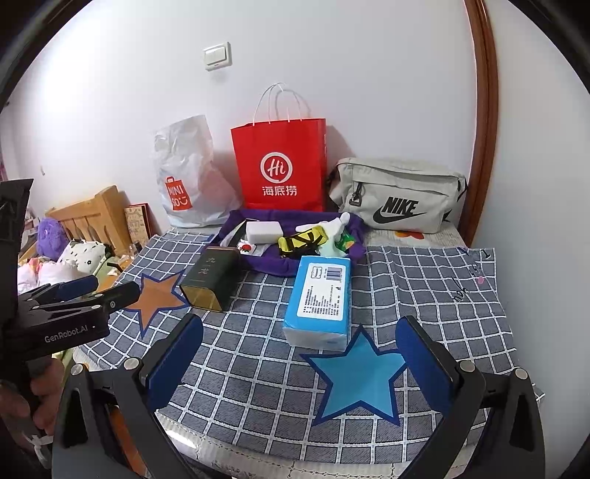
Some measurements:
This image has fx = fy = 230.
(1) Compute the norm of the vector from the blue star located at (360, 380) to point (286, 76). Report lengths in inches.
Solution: 28.4 inches
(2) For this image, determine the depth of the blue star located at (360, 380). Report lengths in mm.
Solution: 271 millimetres
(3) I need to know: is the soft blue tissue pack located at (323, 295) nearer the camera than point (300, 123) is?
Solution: yes
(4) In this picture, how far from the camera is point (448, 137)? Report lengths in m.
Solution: 0.514 metres
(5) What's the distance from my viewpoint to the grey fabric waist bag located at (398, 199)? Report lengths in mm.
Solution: 519 millimetres
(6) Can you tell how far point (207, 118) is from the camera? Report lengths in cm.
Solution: 60.3 centimetres
